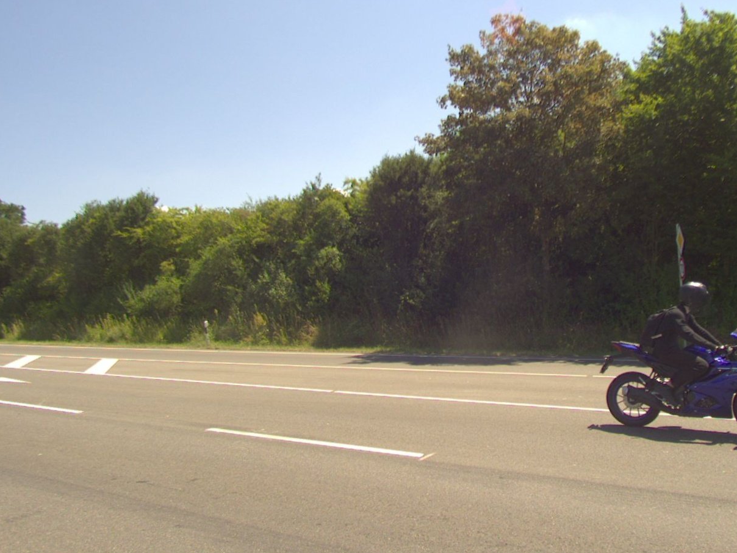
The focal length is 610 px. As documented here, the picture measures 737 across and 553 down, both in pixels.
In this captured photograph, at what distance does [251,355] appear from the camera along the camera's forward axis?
2190 centimetres

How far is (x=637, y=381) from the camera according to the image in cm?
677

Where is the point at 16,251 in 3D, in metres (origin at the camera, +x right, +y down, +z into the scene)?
(-23.85, -1.63, 43.25)

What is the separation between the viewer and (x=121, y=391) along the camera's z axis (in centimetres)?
1228

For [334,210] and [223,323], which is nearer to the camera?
[334,210]

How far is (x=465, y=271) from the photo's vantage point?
72.0 feet

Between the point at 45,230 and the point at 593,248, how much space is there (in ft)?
118

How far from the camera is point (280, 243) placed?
28.7m

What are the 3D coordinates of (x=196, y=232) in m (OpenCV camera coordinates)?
(-9.06, -2.22, 33.20)

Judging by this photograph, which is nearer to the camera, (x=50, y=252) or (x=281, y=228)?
(x=281, y=228)

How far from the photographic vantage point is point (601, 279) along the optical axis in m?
19.3

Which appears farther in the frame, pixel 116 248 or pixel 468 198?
pixel 116 248

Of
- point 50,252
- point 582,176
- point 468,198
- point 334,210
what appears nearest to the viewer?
point 582,176

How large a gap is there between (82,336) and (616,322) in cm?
2792

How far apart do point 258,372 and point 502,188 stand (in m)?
8.60

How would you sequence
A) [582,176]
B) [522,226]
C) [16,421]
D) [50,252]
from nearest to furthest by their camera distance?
[16,421]
[582,176]
[522,226]
[50,252]

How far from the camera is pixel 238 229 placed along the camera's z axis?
29.7m

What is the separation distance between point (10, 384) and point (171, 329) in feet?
52.6

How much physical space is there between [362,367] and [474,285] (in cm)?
656

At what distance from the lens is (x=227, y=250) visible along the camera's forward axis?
29.6m

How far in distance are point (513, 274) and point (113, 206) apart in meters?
27.0

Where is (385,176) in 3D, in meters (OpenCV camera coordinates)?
(0.71, -3.74, 23.66)

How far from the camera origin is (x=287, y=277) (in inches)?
1088
